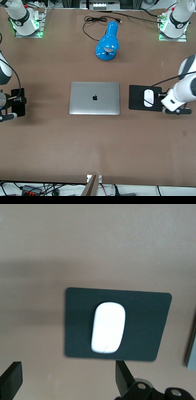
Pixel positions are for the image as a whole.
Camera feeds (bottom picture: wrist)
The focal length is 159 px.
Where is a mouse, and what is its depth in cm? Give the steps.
Location: (108, 327)
Edge pixels: (93, 326), (123, 329)
Span in the image = √((123 − 93)² + (329 − 326)²) = 30 px
Physical span ≈ 6.0 cm
Depth = focal length × physical span ÷ span in the image = 159 × 6.0 ÷ 30 = 31.8 cm
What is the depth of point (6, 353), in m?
0.35
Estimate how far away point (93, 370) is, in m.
0.37
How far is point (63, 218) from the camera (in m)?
0.26
